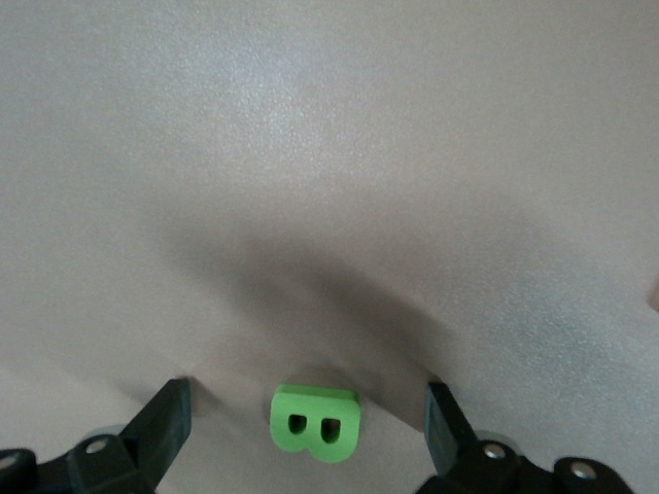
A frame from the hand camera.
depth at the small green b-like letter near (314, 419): 136 mm
